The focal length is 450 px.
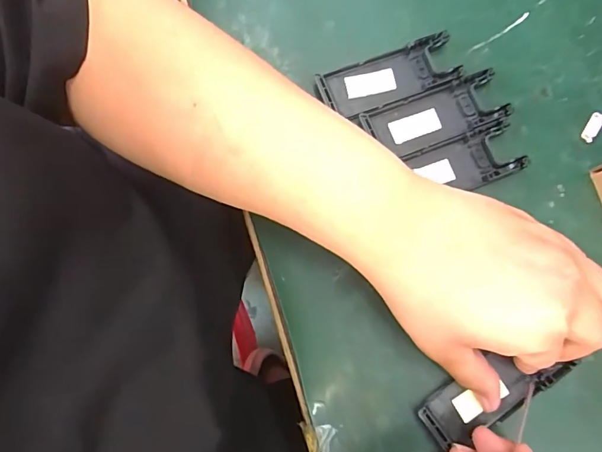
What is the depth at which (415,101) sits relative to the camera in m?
0.319

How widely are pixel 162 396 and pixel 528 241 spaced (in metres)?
0.228

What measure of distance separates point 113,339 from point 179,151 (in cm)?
12.2

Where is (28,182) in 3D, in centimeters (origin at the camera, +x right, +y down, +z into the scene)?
(-14.3, -2.3, 23.4)

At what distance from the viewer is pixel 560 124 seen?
1.061ft

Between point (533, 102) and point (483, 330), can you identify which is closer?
point (483, 330)

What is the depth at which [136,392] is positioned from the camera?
27.1 centimetres

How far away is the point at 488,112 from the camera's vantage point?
31.4 cm

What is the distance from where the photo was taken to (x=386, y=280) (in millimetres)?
235

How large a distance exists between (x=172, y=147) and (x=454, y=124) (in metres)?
0.194

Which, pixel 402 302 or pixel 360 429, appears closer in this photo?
pixel 402 302

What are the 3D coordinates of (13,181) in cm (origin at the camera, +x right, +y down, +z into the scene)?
(-14.6, -2.2, 22.6)

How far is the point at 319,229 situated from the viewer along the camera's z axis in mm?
240

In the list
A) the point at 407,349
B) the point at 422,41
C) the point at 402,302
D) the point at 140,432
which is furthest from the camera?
the point at 422,41

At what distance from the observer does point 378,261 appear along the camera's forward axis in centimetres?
23.0

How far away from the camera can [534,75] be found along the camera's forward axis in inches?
12.98

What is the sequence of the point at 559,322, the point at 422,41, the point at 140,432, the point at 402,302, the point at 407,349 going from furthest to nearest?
the point at 422,41 > the point at 407,349 > the point at 140,432 > the point at 402,302 > the point at 559,322

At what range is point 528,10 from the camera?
0.337m

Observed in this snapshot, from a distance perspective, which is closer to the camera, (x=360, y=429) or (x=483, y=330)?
(x=483, y=330)

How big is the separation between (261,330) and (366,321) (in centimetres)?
75.8

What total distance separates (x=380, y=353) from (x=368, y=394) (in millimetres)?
27

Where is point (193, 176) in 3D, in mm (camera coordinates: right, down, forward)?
(-67, -31, 276)

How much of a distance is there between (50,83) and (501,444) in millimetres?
341
